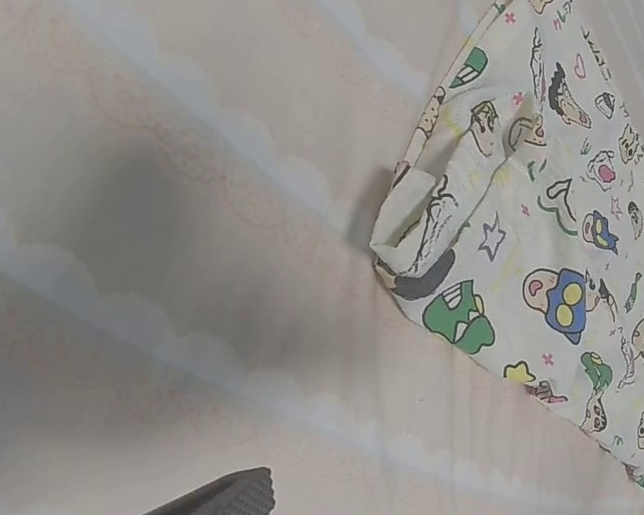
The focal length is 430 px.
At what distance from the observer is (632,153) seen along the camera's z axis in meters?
0.367

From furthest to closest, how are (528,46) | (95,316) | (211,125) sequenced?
1. (528,46)
2. (211,125)
3. (95,316)

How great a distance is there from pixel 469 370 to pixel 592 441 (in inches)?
8.05

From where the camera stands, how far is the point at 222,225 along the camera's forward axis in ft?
0.533

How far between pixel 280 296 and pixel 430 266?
0.210 feet

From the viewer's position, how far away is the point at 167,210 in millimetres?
152

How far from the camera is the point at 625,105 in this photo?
35.9cm

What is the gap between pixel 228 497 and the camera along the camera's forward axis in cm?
8.3

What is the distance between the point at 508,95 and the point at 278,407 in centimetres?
21.2

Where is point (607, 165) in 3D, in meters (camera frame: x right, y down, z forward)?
(0.254, -0.088, 0.330)

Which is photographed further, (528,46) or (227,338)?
(528,46)

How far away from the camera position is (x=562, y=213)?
0.241m

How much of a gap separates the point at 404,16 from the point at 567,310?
0.654ft

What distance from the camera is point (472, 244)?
201 mm

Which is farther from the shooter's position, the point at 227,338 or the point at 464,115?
the point at 464,115

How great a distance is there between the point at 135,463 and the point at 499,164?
0.217 m

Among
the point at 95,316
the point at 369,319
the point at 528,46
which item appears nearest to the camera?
the point at 95,316

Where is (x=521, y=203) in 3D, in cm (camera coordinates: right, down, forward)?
(11.4, -3.3, 23.1)

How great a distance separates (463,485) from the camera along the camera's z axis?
0.749 feet

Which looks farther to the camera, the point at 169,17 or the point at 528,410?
the point at 528,410

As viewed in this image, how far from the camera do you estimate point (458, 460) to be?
22.5cm

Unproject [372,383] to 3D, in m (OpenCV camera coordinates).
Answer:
(0.022, 0.058, 0.196)

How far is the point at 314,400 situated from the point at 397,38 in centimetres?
17.7
